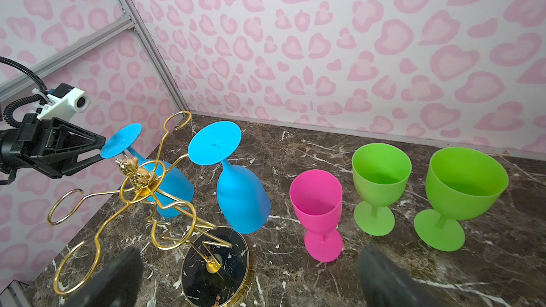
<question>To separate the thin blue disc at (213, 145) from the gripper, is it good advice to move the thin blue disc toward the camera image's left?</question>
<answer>yes</answer>
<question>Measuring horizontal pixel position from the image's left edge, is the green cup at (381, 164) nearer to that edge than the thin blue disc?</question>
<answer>no</answer>
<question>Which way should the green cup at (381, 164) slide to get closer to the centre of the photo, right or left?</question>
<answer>left</answer>
